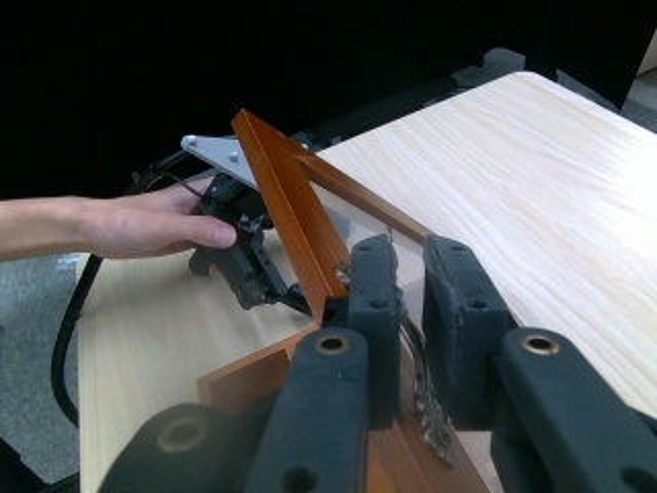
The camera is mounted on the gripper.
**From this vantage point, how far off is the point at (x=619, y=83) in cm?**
103

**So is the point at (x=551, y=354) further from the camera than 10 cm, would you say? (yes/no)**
No.

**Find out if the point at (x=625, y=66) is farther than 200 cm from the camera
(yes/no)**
No.

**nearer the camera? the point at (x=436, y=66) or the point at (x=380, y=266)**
point at (x=380, y=266)

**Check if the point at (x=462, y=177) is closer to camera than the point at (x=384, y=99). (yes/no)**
Yes.

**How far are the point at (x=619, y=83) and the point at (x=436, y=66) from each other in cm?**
52

